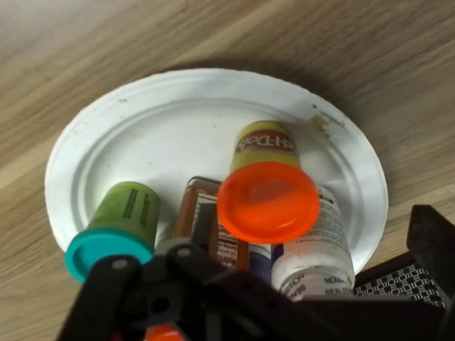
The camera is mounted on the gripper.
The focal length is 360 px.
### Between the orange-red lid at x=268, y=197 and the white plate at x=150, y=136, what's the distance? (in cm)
Approximately 8.7 cm.

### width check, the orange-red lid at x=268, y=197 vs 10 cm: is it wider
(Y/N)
N.

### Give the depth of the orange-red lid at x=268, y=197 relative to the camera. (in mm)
Approximately 175 mm.

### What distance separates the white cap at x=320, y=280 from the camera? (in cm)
Approximately 17.7 cm.

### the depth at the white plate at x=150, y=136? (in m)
Approximately 0.217 m.

